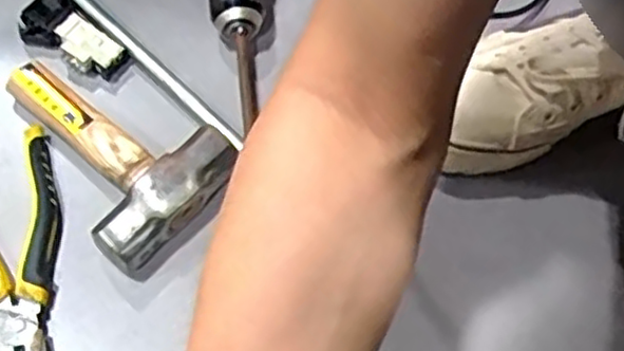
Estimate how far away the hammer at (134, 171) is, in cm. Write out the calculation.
Opposite edges: (13, 69), (192, 223)
Actual size across the line of sight ≈ 16.5 cm
Size in pixels = √((192 − 13)² + (223 − 69)²) = 236 px
Focal length ≈ 730 px
Distance = focal length × actual size / size in pixels = 730 × 16.5 / 236 = 51.0 cm
